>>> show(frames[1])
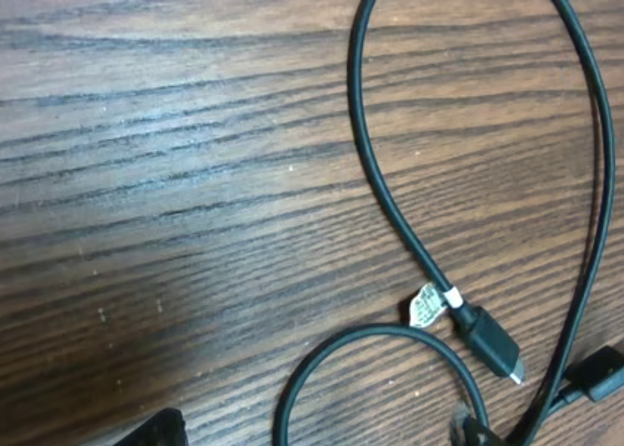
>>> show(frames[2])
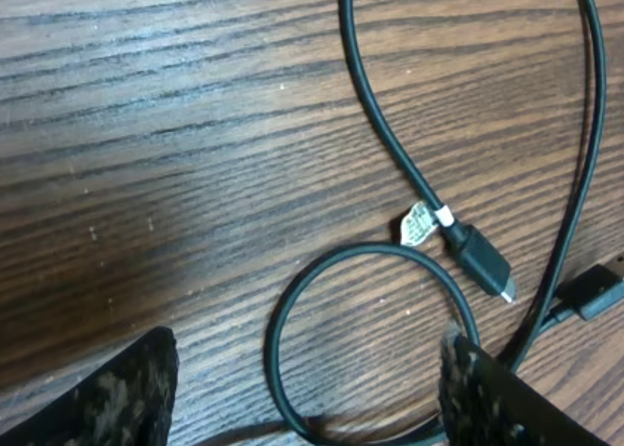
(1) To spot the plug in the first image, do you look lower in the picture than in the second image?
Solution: Yes.
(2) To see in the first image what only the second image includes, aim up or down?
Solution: Down.
